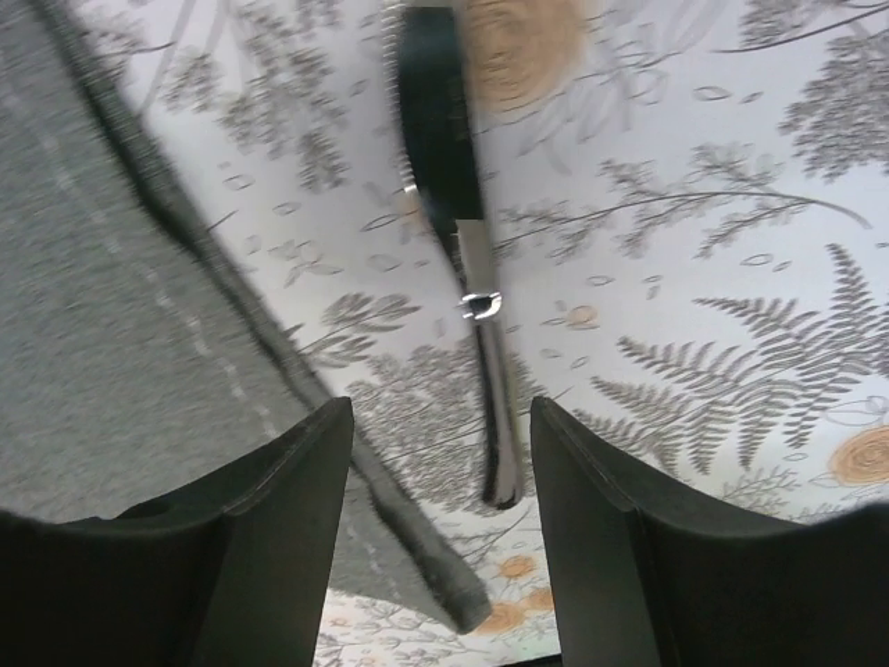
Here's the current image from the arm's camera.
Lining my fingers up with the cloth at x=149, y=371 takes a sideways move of 4 inches left.
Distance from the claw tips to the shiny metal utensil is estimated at 4 inches.
